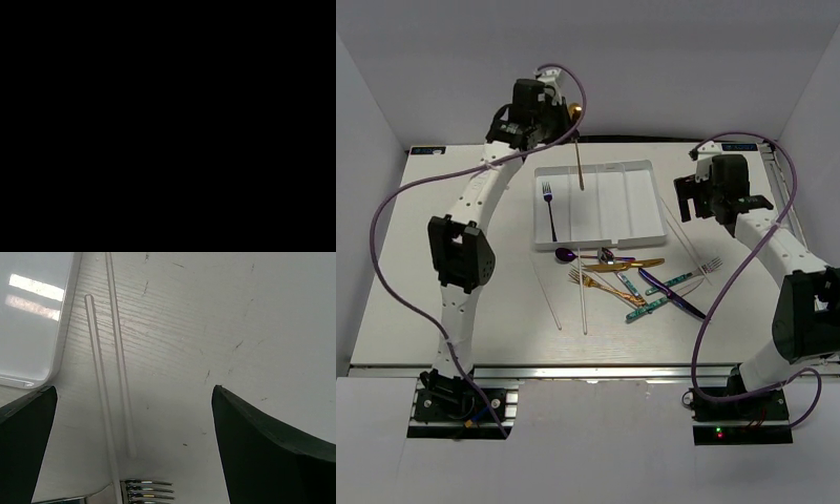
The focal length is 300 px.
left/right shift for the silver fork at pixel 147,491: right: 0.8 cm
